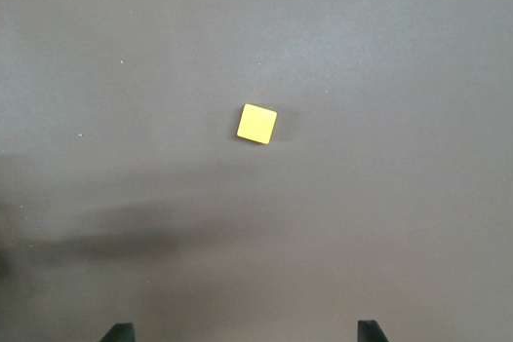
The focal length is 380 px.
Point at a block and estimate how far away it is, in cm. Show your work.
Pixel: (256, 122)
Endpoints: (251, 141), (261, 106)
Size in the image = sqrt((261 - 251)^2 + (141 - 106)^2) = 36 px
True size ≈ 5.5 cm
Distance from the camera = focal length * true size / size in the image = 380 * 5.5 / 36 = 58.1 cm
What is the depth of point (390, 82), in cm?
60.9
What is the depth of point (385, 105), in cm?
61.7
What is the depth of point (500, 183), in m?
0.65
